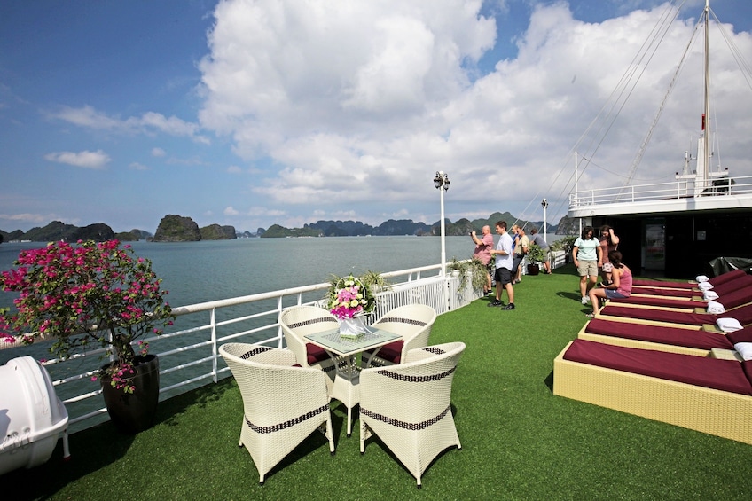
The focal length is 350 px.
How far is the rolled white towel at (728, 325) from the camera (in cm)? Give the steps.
Edges: (717, 326), (739, 322)
Real size: about 27.6 cm
Size in pixels = sqrt((739 - 717)^2 + (326 - 322)^2) = 22 px
Distance from the camera = focal length * real size / size in pixels = 350 * 27.6 / 22 = 439.1 cm
